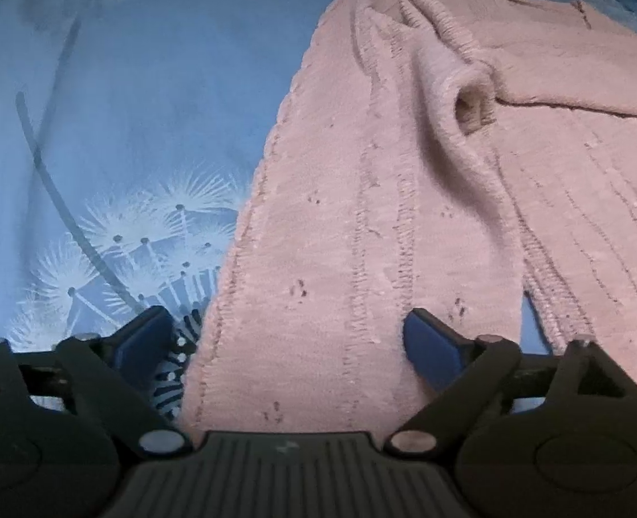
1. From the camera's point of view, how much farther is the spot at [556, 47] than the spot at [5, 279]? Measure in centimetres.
14.7 cm
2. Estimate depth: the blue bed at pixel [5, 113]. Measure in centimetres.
19.9 cm
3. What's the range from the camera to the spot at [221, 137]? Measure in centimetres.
20.8 cm
